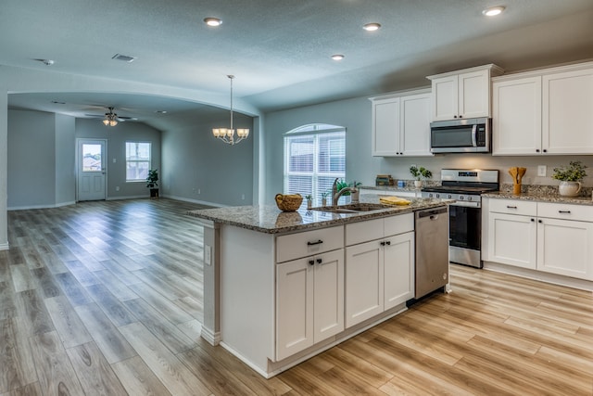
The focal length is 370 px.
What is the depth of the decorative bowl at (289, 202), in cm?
263.9
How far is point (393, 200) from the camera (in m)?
3.271
